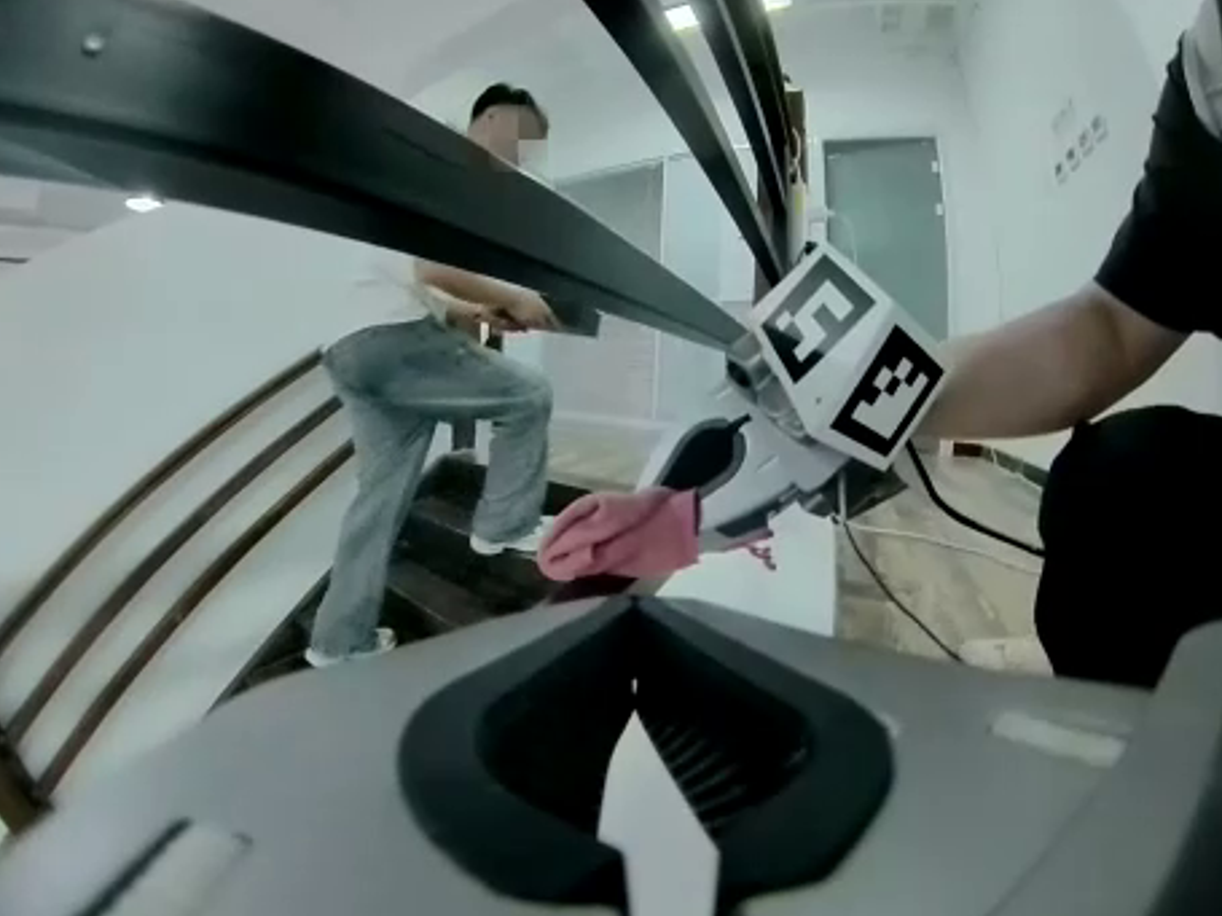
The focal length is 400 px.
length estimate for the cloth (centimeters) = 8.4
width of the cloth in scene (centimeters) = 4.6
the cloth depth value (centimeters) = 20.7
